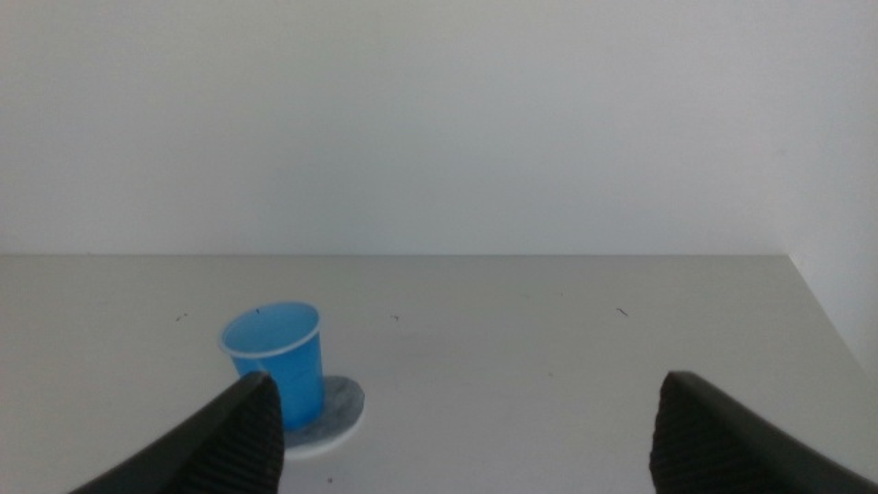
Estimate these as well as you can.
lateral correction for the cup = 127 millimetres to the left
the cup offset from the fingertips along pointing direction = 286 millimetres
